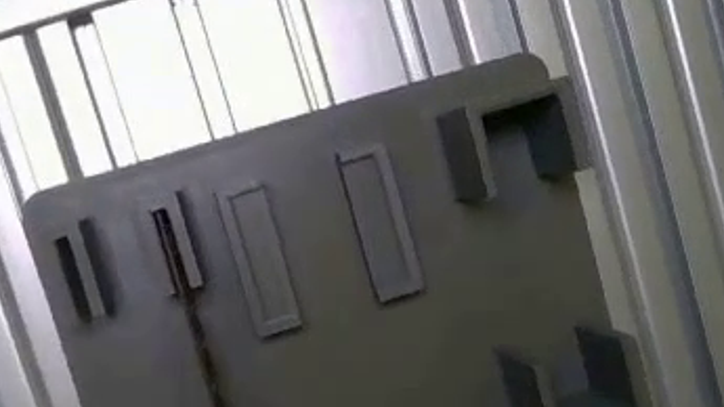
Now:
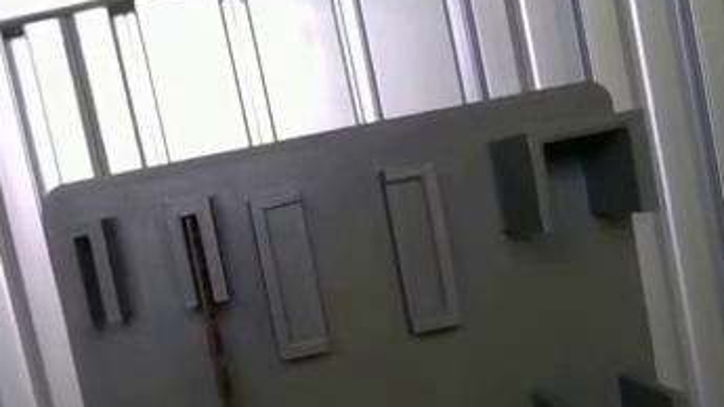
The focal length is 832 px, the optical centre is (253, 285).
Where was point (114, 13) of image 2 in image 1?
[74, 26]
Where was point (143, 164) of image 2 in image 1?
[113, 165]
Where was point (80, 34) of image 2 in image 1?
[44, 48]
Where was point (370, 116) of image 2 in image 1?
[323, 102]
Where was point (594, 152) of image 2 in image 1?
[533, 117]
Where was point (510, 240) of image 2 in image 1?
[464, 207]
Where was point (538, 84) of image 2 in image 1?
[477, 59]
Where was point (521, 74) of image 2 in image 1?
[460, 50]
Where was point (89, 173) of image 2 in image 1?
[63, 178]
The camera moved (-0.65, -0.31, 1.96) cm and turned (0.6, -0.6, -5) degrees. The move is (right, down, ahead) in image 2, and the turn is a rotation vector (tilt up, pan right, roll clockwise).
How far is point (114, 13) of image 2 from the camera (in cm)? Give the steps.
In image 1: (74, 26)
Lens distortion: small
Without the rotation = (74, 26) rotated by (-0.6, 0.6, 5) degrees = (106, 22)
Parallax in y = 22 − 13 = 9 px, too small to triangulate
Depth ≈ 29.6 cm
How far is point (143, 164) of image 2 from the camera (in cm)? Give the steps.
In image 1: (113, 165)
Lens distortion: small
Without the rotation = (113, 165) rotated by (-0.6, 0.6, 5) degrees = (133, 163)
Parallax in x = 133 − 143 = -10 px
Pixels from centre = 133 − 253 = -120 px
Depth = (focal length × move right − pixels from centre × move ahead) ÷ parallax = (832 × (-0.65) − (-120) × 1.96) ÷ (-10) = (-540.8 − (-235.2)) ÷ (-10) = -305.6 ÷ (-10) = 30.6 cm
